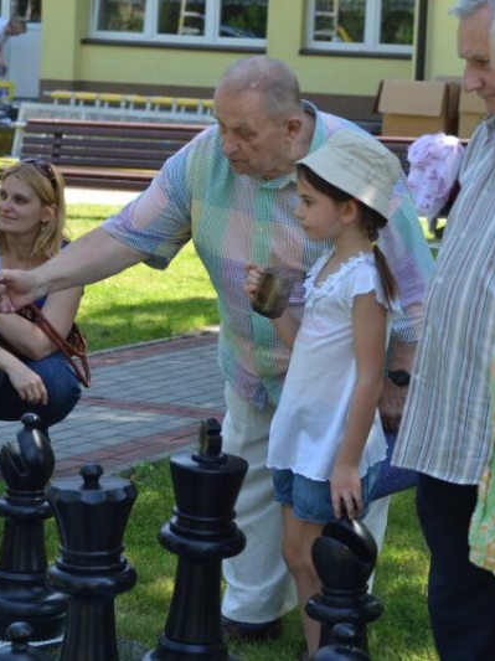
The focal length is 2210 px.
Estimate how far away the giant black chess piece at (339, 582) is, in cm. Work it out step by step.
Edge pixels: (344, 519), (344, 660)
Actual size: about 28.5 cm
Size in the image = 660 - 519 = 141 px
Distance from the camera = focal length * actual size / size in the image = 2210 * 28.5 / 141 = 446.7 cm
